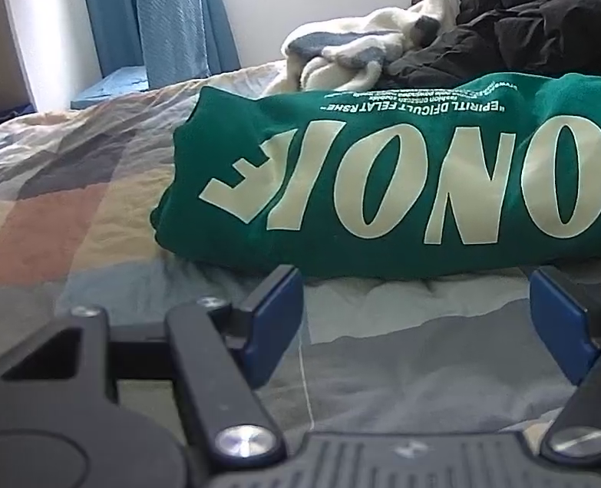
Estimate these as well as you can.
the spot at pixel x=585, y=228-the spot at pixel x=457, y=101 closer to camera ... The spot at pixel x=585, y=228.
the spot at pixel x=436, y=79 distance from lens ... 63.9 centimetres.
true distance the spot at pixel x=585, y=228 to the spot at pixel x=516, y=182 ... 6.0 centimetres.
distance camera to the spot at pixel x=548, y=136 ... 38.4 centimetres.
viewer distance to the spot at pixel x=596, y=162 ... 35.3 centimetres.
